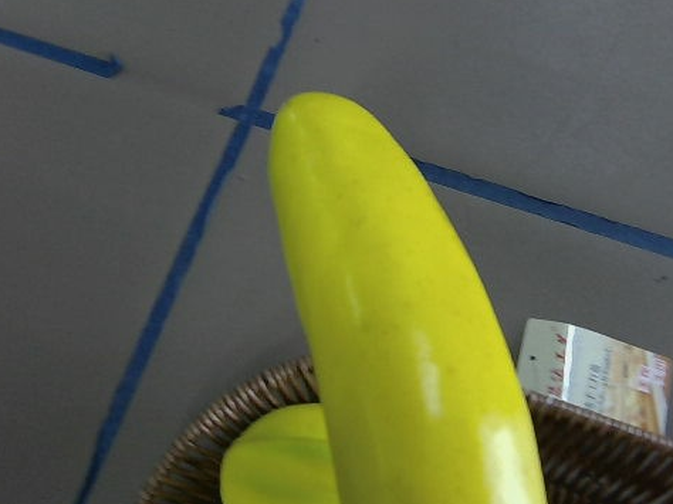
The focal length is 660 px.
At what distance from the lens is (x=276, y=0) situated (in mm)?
402

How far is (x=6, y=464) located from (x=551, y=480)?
0.916 ft

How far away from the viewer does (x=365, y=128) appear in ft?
0.477

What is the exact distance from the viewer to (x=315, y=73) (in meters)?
0.386

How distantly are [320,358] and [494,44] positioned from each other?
305mm

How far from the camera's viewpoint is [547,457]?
0.299 m

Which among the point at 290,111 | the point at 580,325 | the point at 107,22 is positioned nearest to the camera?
the point at 290,111

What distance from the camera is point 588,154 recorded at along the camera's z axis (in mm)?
352

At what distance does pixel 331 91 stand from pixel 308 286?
0.272 metres

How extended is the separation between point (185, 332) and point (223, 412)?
0.071 m

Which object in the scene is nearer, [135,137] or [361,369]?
[361,369]

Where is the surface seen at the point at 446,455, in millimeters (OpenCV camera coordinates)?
(17, 31, 100)

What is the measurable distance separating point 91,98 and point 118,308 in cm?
13.2

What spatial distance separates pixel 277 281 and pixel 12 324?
0.495ft

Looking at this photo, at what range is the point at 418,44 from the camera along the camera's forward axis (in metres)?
0.382

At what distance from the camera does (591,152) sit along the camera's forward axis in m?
0.352

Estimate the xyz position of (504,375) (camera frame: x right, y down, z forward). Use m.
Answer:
(0.028, 0.021, 0.109)

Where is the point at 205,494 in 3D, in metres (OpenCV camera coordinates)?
(-0.061, 0.113, 0.312)

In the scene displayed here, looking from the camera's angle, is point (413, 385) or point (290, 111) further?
point (290, 111)

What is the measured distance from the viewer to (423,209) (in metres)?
0.128

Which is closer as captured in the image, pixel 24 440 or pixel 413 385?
pixel 413 385

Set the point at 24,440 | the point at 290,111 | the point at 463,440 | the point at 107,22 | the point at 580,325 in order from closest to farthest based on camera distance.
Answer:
the point at 463,440, the point at 290,111, the point at 580,325, the point at 24,440, the point at 107,22

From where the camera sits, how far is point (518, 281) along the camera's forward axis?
13.41 inches
